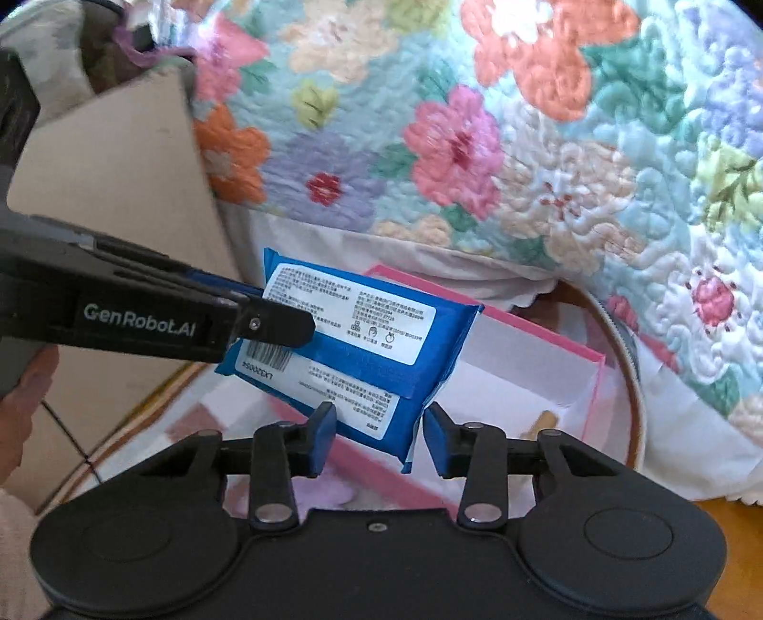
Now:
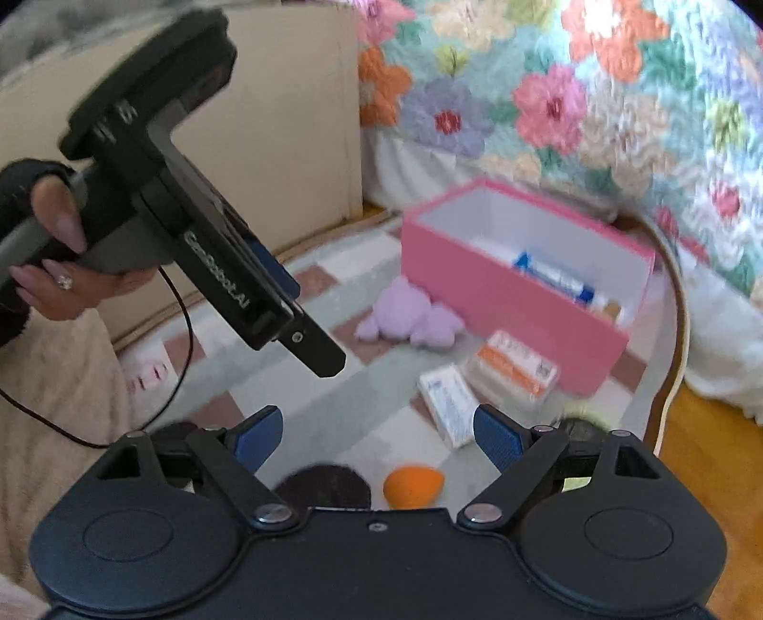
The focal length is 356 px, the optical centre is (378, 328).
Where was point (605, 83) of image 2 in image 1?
[530, 121]
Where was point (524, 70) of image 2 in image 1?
[416, 97]
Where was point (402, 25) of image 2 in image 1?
[247, 71]
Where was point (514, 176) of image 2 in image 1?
[417, 245]
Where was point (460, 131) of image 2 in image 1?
[342, 198]
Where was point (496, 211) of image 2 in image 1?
hidden
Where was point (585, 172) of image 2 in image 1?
[508, 241]
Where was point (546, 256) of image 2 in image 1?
[463, 352]
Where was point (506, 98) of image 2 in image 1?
[395, 141]
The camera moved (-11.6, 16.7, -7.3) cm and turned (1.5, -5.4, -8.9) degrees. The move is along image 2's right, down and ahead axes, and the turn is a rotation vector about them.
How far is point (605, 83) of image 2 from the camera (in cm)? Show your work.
In image 1: (530, 121)
Lens distortion: too large to triangulate
Depth by eye ≈ 29.1 cm
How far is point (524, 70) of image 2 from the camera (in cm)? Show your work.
In image 1: (416, 97)
Lens distortion: too large to triangulate
Depth by eye ≈ 42.1 cm
